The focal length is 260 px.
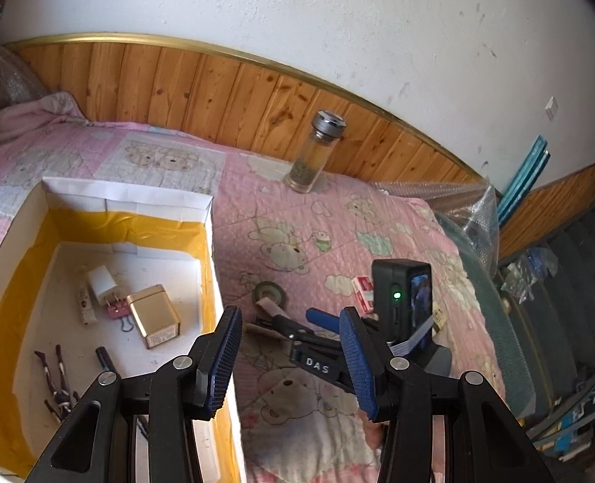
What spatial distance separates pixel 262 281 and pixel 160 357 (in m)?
0.183

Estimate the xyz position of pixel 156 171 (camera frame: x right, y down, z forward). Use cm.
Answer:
(-26.9, -13.5, 43.8)

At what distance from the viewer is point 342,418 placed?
0.280m

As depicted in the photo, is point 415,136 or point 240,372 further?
point 415,136

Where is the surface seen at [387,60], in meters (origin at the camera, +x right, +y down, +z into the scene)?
(0.221, -0.436, 0.494)

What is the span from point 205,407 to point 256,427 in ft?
0.768

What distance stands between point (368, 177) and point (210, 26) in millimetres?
596

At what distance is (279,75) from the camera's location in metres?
0.497

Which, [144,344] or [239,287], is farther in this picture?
[239,287]

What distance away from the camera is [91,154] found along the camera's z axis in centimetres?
38.8

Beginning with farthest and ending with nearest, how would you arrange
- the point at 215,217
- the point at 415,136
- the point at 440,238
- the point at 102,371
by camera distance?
the point at 440,238, the point at 415,136, the point at 215,217, the point at 102,371

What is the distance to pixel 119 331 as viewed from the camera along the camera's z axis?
0.784 feet

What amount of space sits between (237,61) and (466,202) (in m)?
0.921

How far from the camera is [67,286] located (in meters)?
0.232

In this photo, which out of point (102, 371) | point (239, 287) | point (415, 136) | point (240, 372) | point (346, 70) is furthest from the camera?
point (415, 136)

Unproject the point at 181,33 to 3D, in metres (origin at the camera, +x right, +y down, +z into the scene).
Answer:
(-0.236, -0.436, 0.378)

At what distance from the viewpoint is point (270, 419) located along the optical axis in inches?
9.79

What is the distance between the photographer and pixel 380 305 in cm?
18.1

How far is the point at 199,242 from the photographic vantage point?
0.314 metres

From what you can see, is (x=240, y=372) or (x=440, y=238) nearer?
(x=240, y=372)

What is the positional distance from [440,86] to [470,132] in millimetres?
225

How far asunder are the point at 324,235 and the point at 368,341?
1.398 feet

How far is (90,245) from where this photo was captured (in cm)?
27.2
